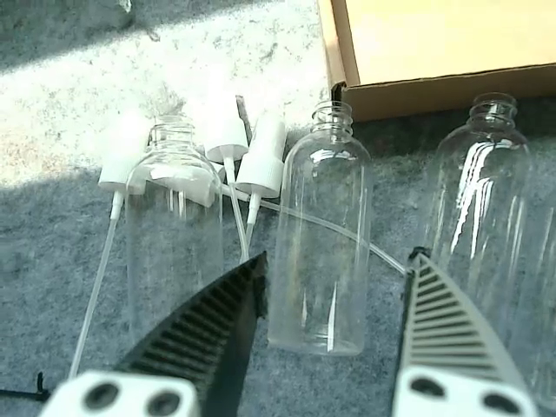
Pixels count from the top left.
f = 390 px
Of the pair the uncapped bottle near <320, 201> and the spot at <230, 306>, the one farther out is the uncapped bottle near <320, 201>.
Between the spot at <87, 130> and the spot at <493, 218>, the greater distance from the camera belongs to the spot at <87, 130>.
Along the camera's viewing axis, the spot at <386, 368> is 18.5 cm out.
